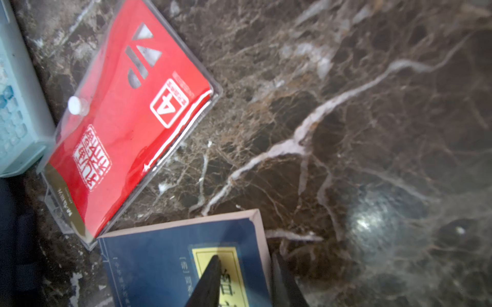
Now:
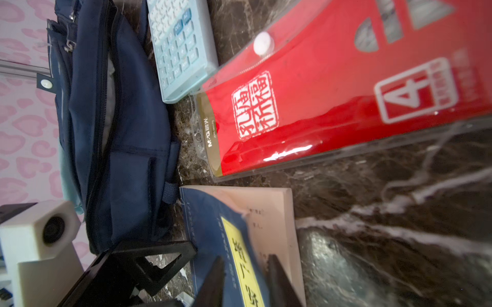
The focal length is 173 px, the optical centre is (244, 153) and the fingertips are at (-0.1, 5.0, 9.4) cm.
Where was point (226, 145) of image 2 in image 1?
[83, 205]
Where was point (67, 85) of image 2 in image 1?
out of view
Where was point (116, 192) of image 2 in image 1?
out of view
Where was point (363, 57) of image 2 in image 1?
[137, 91]
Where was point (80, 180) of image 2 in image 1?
out of view
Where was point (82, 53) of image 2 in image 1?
out of view
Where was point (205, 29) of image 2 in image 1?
[32, 103]
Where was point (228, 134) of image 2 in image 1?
[81, 193]
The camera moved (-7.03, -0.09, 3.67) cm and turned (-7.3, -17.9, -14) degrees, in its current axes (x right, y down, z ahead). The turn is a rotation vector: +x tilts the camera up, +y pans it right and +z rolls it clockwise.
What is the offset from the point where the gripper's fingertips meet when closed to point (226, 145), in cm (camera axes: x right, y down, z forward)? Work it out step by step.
Same point in image 1: (83, 205)
Lens distortion: small
Without the rotation = (83, 205) rotated by (7.3, 17.9, 14) degrees = (161, 148)
Disparity in x = 161 − 226 = -65 px
Pixels from centre = 161 − 244 = -83 px
Depth = (focal length × move right − pixels from centre × move ahead) / disparity = (173 × (-7.03) − (-83) × 3.67) / (-65) = (-1216.19 − (-304.61)) / (-65) = -911.58 / (-65) = 14.0 cm
Right of the camera = (x − centre x) × depth / focal length = (226 − 244) × 14.0 / 173 = -1.5 cm
Down from the camera = (y − centre y) × depth / focal length = (145 − 153) × 14.0 / 173 = -0.6 cm
From the fingertips = (right, down, depth) − fingertips = (-1.5, -0.6, 14.0) − (-0.1, 5.0, 9.4) = (-1.4, -5.6, 4.6) cm
Would closing now pinch that exact spot? no
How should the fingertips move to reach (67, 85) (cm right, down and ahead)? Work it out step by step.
Same point in image 1: out of view, so can't triangulate
Depth ≈ 17.5 cm
Right of the camera ≈ -18.0 cm
Down from the camera ≈ -6.6 cm
From the fingertips = (right, down, depth) − fingertips = (-18.0, -6.6, 17.5) − (-0.1, 5.0, 9.4) = (-17.9, -11.6, 8.1) cm
Would closing now pinch that exact spot? no
